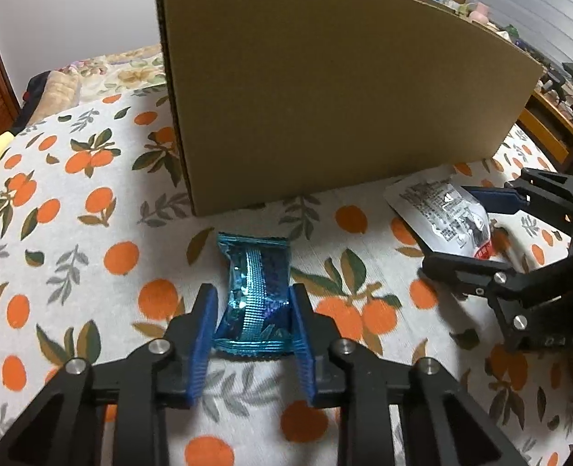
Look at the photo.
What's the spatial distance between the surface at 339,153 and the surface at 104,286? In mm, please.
It comes to 143 millimeters.
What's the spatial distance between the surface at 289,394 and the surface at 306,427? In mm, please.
It comes to 18 millimeters.
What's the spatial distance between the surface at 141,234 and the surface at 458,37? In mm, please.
It comes to 201 millimeters.
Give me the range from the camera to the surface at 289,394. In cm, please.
Its depth is about 10.8 centimeters.
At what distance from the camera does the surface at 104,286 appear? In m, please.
The surface at 104,286 sits about 0.121 meters away.
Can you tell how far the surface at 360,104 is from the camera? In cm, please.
Around 12.2 centimeters.
